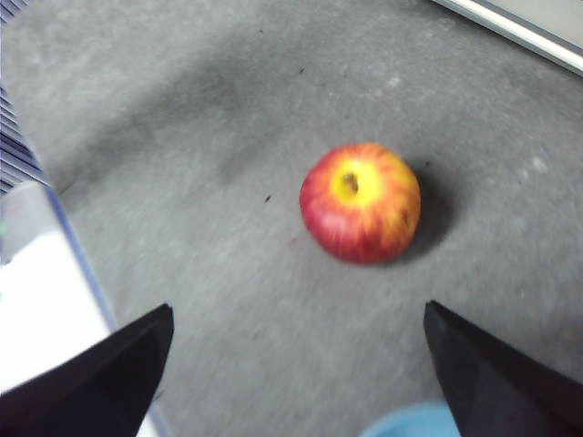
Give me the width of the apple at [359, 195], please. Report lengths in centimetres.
~7.3 centimetres

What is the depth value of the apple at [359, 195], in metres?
~0.232 metres

